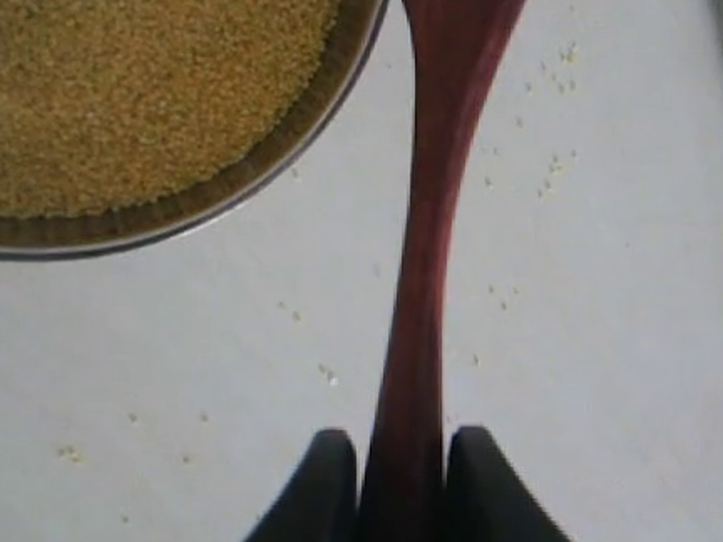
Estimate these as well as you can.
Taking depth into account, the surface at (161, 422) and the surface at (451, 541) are 16.1 centimeters apart.
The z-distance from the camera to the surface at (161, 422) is 24.5 centimeters.
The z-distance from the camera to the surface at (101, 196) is 18.3 centimeters.
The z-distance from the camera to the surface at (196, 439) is 24.9 centimeters.
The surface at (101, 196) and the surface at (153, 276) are 5.6 centimeters apart.
